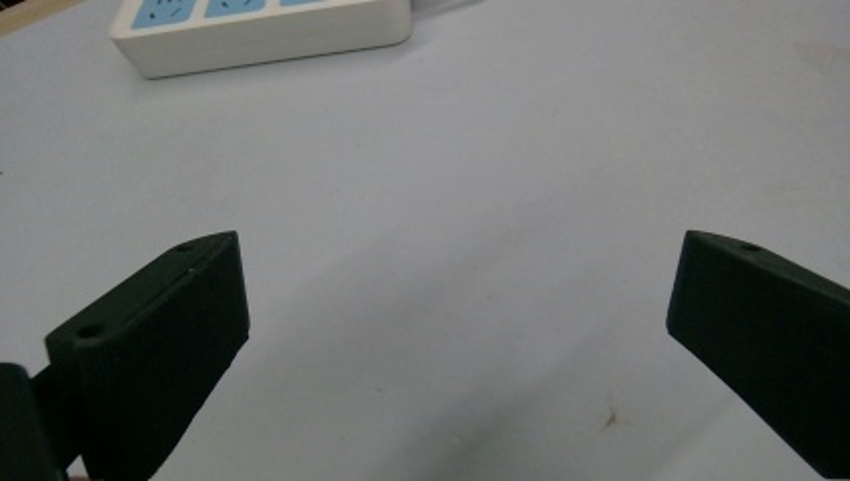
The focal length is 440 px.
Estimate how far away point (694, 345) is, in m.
0.09
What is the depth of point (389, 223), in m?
0.18
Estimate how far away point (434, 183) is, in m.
0.19
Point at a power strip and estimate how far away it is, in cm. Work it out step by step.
Location: (179, 37)
Edges: (113, 39), (405, 39)
Apparent span = 405 - 113 = 292 px
Real span ≈ 15.7 cm
Distance from the camera = focal length · real span / apparent span = 440 · 15.7 / 292 = 23.7 cm
